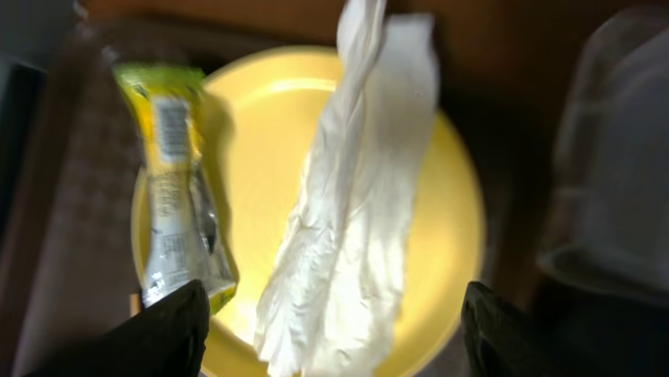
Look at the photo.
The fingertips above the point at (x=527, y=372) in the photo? Yes.
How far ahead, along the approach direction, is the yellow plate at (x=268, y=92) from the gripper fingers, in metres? 0.129 metres.
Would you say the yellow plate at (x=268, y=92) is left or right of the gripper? Left.
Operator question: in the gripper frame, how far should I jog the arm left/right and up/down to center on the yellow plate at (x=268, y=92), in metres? Left: 0.037 metres, then up: 0.039 metres.
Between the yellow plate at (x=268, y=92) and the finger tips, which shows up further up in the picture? The yellow plate at (x=268, y=92).
